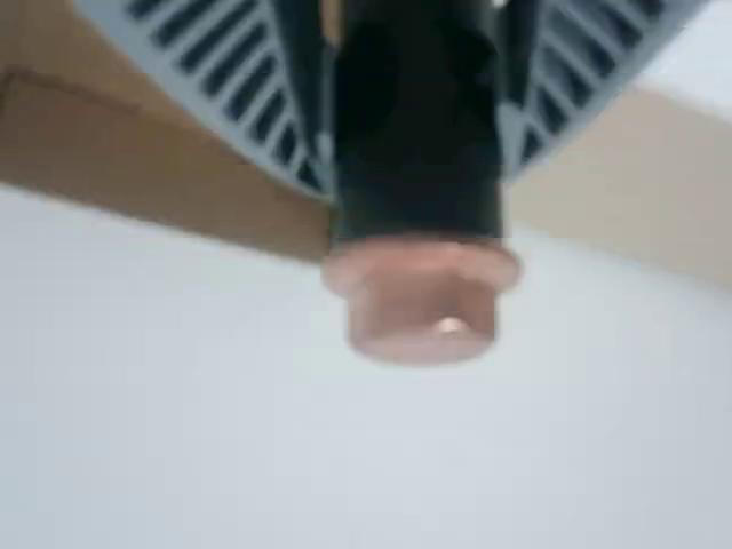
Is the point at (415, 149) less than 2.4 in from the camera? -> no
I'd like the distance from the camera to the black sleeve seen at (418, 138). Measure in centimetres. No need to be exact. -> I'd estimate 10 cm.
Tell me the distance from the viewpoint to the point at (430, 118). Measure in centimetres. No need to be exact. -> Depth: 11 cm.
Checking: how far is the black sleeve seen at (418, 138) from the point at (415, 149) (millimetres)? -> I'd say 2 mm.
